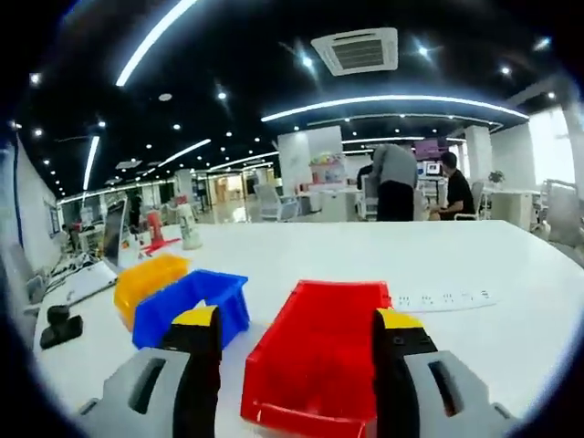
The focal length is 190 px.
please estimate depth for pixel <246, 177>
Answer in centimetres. Approximately 482.2 cm.
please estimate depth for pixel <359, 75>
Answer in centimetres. Approximately 228.4 cm.
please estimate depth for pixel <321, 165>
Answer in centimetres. Approximately 363.4 cm.
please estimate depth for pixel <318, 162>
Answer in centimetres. Approximately 365.1 cm.
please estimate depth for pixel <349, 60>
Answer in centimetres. Approximately 166.7 cm.
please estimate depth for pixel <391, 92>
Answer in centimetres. Approximately 267.8 cm.
